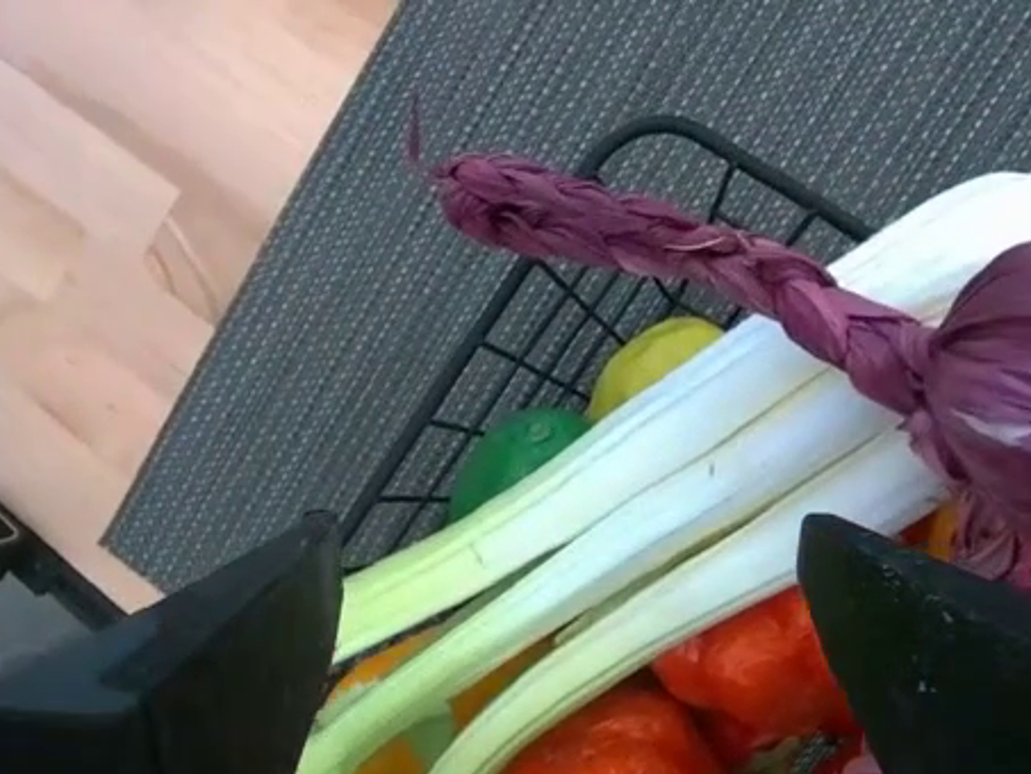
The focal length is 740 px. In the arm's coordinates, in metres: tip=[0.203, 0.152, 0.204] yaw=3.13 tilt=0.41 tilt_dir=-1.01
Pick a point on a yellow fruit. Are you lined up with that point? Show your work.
Yellow fruit: at (672, 340)
Going straight down, the gripper lands at: (622, 486)
Gap right in the picture ≈ 0.011 m
Gap up in the picture ≈ 0.042 m
Picture right, in the arm's axes = (cos(yaw), sin(yaw)) = (cos(3.13), sin(3.13)) = (-1.000, 0.012)
Picture up, in the arm's axes = (-sin(yaw), cos(yaw)) = (-0.012, -1.000)
Move = gap right · picture right + gap up · picture up = 0.011 · (-1.000, 0.012) + 0.042 · (-0.012, -1.000) = (-0.012, -0.042) m
Goal = tip + move = (0.203, 0.152) + (-0.012, -0.042) = (0.191, 0.110) m
Distance to move = √((-0.012)² + (-0.042)²) = 0.044 m
Lined up (within 0.02 m)? 0.044 ≥ 0.02, so no
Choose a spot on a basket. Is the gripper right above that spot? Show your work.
Basket: at (567, 310)
Going straight down, the gripper lands at: (622, 486)
Gap right in the picture ≈ -0.037 m
Gap up in the picture ≈ 0.061 m
Picture right, in the arm's axes = (cos(yaw), sin(yaw)) = (cos(3.13), sin(3.13)) = (-1.000, 0.012)
Picture up, in the arm's axes = (-sin(yaw), cos(yaw)) = (-0.012, -1.000)
Move = gap right · picture right + gap up · picture up = -0.037 · (-1.000, 0.012) + 0.061 · (-0.012, -1.000) = (0.036, -0.061) m
Goal = tip + move = (0.203, 0.152) + (0.036, -0.061) = (0.239, 0.091) m
Distance to move = √(0.036² + (-0.061)²) = 0.071 m
Lined up (within 0.02 m)? 0.071 ≥ 0.02, so no
